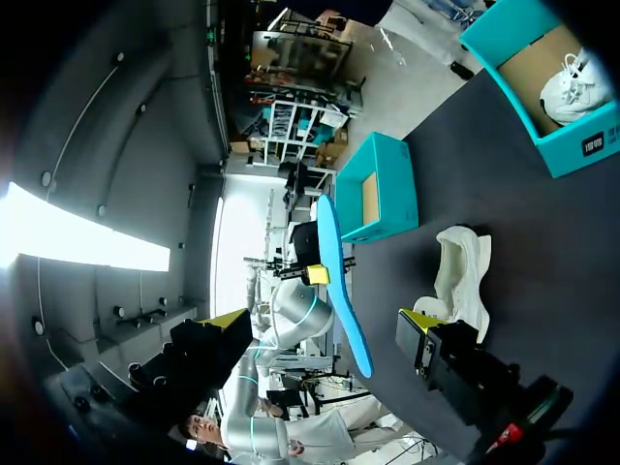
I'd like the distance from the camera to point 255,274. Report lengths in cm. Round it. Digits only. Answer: 169
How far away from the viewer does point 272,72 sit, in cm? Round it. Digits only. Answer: 243
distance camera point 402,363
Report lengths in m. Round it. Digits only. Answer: 0.53
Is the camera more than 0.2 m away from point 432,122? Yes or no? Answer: yes
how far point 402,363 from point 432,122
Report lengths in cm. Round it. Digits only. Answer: 76
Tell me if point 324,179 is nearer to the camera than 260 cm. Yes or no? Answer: no
